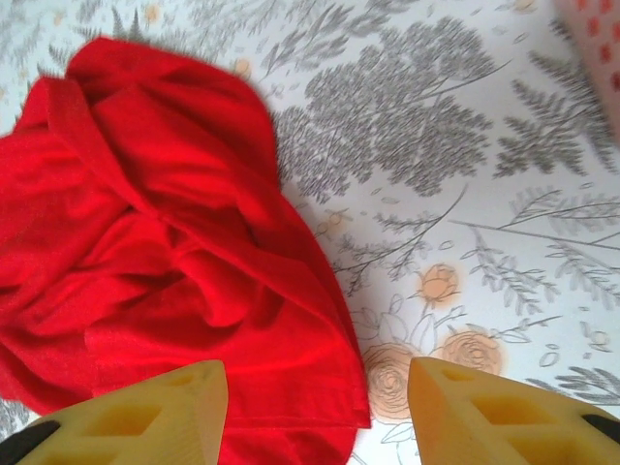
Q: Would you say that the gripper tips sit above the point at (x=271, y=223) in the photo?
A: no
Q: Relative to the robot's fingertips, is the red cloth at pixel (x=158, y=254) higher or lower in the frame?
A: higher
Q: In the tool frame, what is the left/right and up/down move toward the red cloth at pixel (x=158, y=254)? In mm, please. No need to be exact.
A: left 95; down 39
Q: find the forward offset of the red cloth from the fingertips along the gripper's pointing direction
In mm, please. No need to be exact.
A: 136
